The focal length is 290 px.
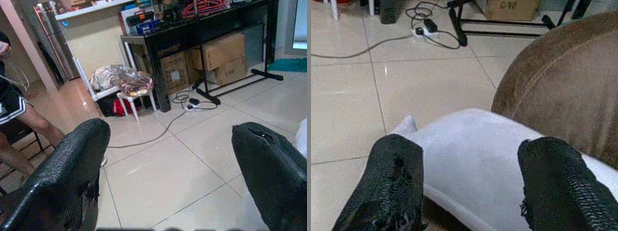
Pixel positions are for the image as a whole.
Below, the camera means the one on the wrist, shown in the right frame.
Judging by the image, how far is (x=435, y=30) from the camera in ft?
5.212

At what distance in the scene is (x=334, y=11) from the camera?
155.8cm

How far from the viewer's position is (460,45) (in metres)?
1.613

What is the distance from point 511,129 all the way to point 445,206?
0.529 ft

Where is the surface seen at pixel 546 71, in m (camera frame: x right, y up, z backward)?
(0.150, 0.080, -0.555)

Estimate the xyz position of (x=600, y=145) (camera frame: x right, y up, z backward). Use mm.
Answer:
(278, -63, -618)

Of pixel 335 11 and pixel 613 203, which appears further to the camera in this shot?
pixel 335 11

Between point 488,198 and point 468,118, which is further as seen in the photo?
point 468,118

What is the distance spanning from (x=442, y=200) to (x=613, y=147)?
38.1 centimetres

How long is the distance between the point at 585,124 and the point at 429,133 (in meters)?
0.316

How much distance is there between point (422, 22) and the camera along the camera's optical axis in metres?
1.722

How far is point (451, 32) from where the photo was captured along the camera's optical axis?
1.697 metres

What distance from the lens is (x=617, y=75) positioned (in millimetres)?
555

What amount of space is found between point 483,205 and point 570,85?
0.289 m

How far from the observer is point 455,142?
1.522ft

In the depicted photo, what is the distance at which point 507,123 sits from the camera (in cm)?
50.8

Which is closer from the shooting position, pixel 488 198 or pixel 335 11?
pixel 488 198
